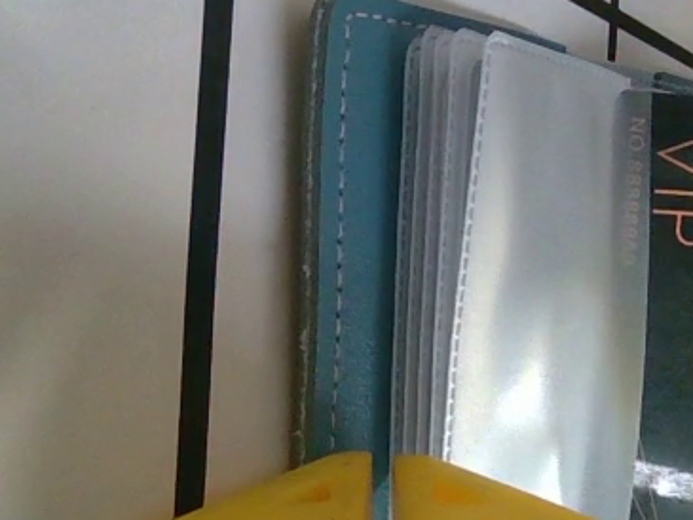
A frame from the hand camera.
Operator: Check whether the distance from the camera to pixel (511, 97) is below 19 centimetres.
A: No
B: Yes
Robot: B
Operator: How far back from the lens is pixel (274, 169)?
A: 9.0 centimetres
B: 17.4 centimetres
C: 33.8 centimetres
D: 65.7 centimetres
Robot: A
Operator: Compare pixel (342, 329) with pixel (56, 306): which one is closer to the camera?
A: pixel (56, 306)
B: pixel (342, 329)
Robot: A
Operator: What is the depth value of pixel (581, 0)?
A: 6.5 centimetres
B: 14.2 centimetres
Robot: B
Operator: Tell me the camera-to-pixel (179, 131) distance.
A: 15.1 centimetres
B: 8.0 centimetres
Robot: B
